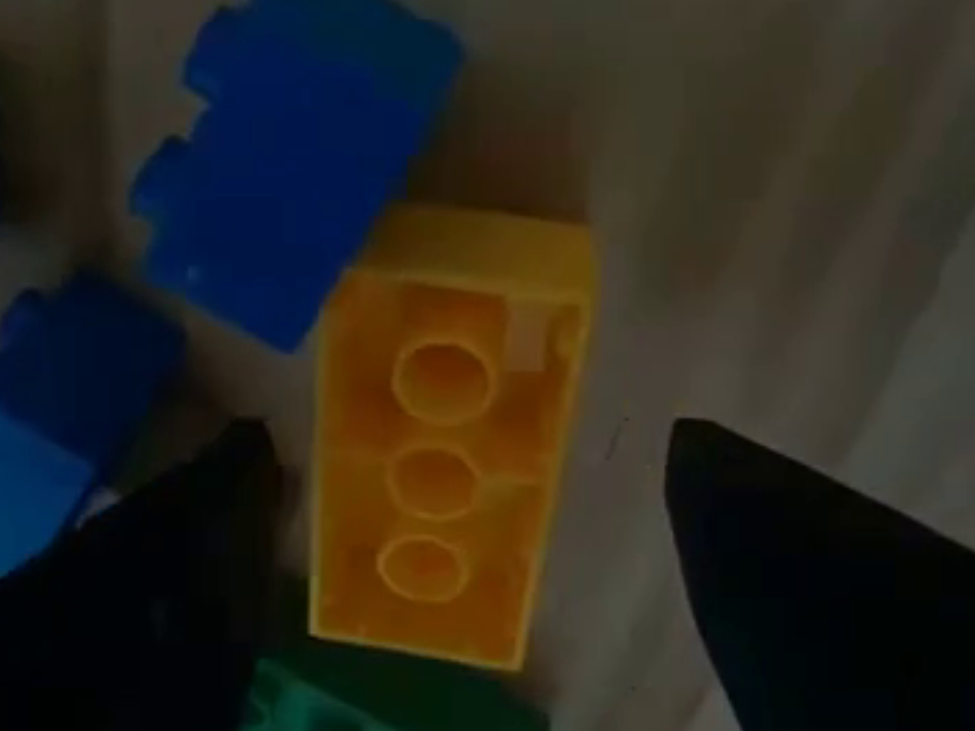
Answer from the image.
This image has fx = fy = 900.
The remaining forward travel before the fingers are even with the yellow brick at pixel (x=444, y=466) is 0.7 cm.
